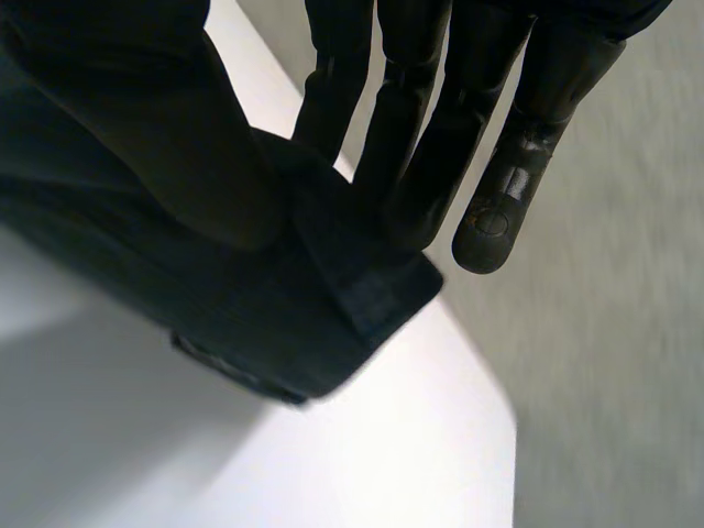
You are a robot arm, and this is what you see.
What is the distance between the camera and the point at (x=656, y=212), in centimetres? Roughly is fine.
51 cm
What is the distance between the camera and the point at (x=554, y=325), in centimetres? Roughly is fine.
58 cm
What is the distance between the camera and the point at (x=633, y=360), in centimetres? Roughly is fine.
55 cm
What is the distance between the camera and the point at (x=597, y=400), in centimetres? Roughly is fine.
58 cm
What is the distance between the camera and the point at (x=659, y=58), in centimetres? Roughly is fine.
47 cm
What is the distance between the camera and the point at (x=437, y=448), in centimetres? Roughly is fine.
49 cm
